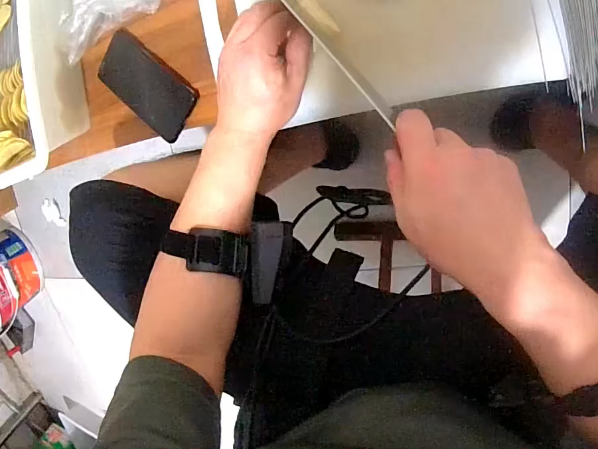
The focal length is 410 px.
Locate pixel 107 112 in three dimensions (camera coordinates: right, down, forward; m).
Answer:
(-0.266, -0.145, 0.496)

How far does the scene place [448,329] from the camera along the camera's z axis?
32.7 cm

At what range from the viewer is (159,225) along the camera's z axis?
35.5cm

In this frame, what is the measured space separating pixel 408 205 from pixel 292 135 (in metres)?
0.378

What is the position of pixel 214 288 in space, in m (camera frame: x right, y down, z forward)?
(-0.070, 0.051, 0.326)

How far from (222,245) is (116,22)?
341 mm

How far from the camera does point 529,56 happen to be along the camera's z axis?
1.030 feet

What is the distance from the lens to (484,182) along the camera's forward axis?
0.761 ft

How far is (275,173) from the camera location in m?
0.609

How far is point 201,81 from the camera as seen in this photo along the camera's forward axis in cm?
44.4

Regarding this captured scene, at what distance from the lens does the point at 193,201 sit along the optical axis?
0.342 m

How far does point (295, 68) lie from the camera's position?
12.88 inches

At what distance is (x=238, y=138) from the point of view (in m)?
0.331

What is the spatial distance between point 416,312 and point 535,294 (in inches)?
5.51

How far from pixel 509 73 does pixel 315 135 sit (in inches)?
13.62

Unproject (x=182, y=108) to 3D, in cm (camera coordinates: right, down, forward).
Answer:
(-14.1, -13.4, 45.5)
